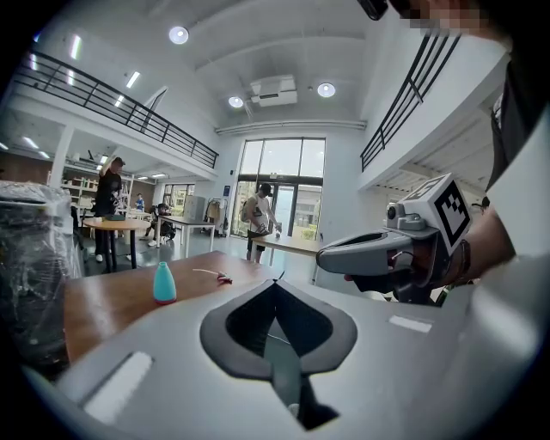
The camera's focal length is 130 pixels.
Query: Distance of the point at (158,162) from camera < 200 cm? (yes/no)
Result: No
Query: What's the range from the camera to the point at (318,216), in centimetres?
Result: About 435.7 cm.
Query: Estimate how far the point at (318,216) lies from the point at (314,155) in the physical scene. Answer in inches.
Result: Around 88.0 in.
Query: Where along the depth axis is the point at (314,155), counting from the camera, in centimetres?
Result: Somewhere near 443.9 cm.
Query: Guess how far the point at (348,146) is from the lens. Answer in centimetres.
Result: Depth: 387.4 cm.
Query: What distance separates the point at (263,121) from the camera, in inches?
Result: Depth: 167.8 in.
